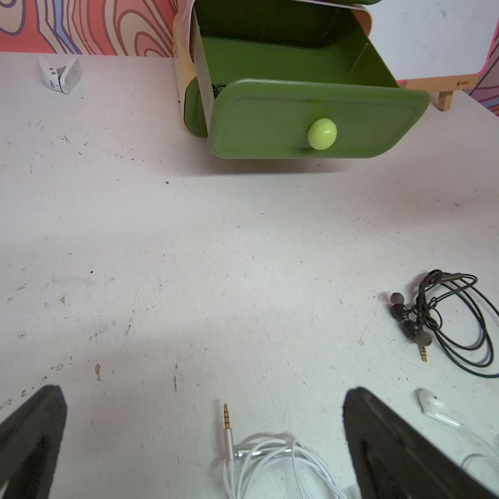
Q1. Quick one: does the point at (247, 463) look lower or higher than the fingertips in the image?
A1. Lower.

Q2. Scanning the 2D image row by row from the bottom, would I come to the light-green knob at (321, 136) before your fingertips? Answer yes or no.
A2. No.

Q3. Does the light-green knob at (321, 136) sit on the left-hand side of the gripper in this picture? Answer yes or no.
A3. No.

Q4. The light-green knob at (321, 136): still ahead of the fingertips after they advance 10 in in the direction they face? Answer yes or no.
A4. No.

